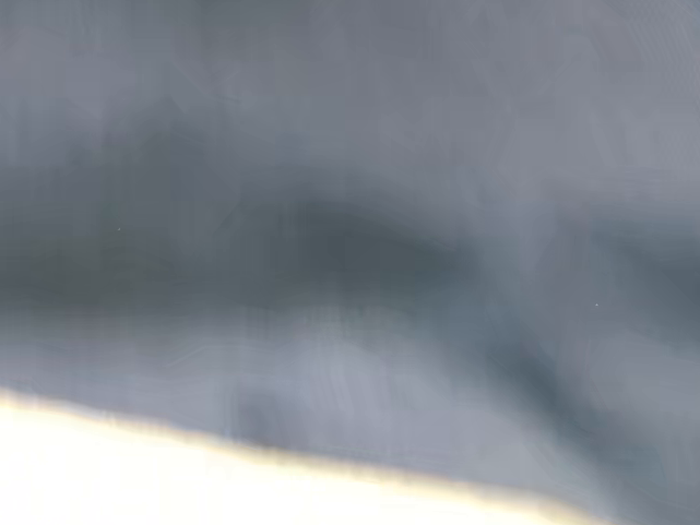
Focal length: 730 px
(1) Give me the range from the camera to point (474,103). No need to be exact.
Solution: 18 cm
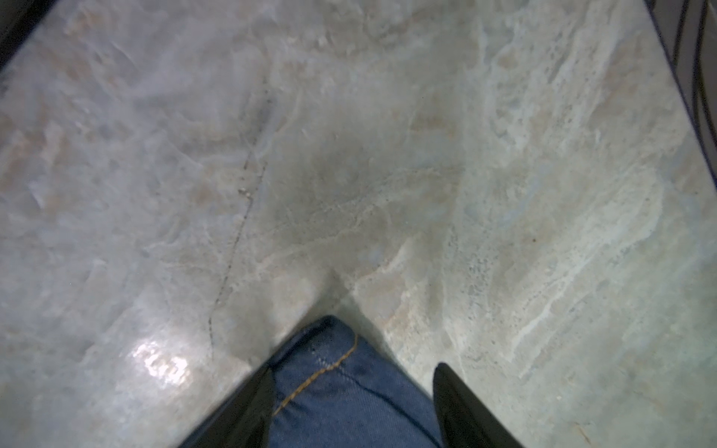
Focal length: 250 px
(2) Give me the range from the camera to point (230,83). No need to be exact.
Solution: 8 cm
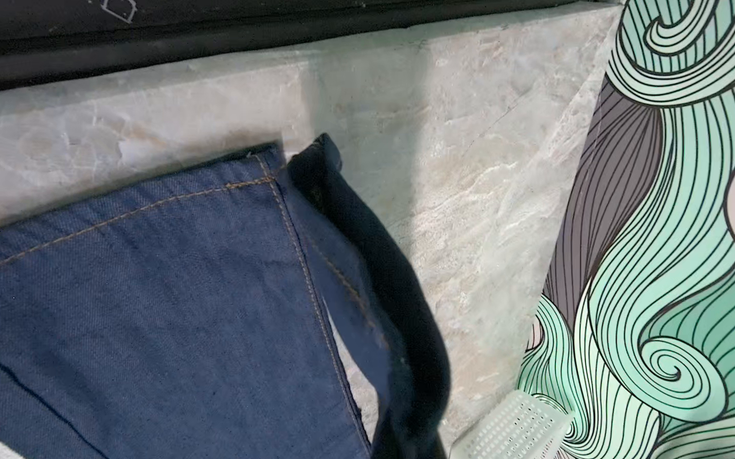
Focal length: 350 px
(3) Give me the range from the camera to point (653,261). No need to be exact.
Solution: 40 cm
